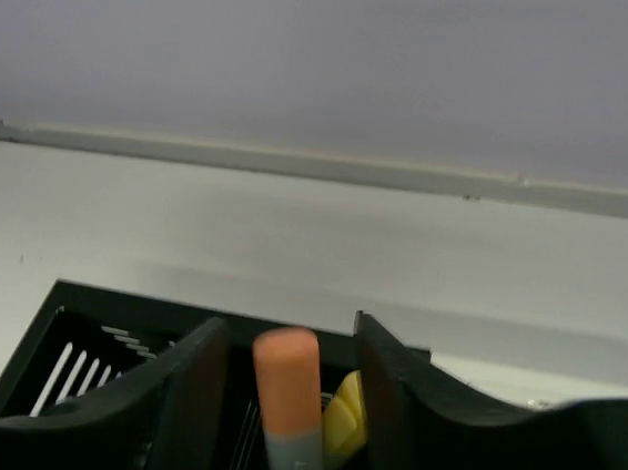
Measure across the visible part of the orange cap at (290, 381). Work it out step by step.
Physical size ≈ 2.0 cm
Edges: (258, 384), (318, 379)
Size in the image = √((318 - 258)² + (384 - 379)²) = 60 px
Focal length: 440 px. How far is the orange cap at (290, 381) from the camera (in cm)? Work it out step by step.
Depth = focal length × physical size / size in the image = 440 × 2.0 / 60 = 14.7 cm
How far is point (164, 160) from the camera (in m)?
0.467
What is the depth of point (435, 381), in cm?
8.9
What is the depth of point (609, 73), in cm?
29.5
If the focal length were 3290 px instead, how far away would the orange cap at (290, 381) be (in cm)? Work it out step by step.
Depth = focal length × physical size / size in the image = 3290 × 2.0 / 60 = 109.7 cm
